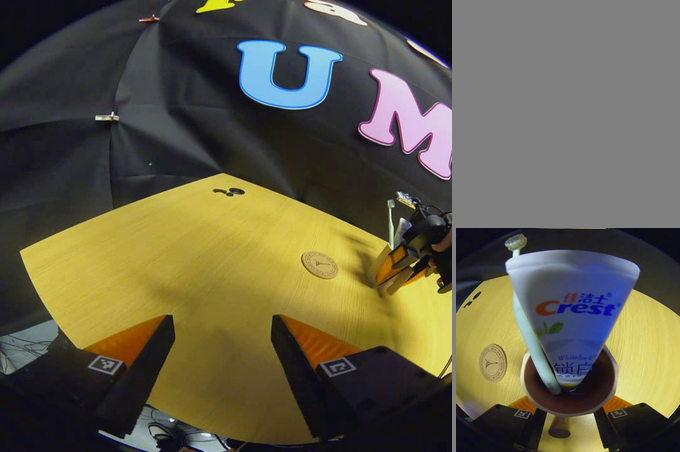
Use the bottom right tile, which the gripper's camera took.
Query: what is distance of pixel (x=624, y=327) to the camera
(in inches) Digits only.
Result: 7.3
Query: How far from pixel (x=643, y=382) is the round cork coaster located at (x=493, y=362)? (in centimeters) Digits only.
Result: 32.2
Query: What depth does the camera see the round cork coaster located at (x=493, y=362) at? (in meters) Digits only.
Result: 0.166
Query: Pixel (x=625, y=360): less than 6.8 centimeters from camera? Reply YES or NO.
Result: NO
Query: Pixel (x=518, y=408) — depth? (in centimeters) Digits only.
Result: 7.0
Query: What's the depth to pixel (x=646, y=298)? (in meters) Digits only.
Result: 0.219
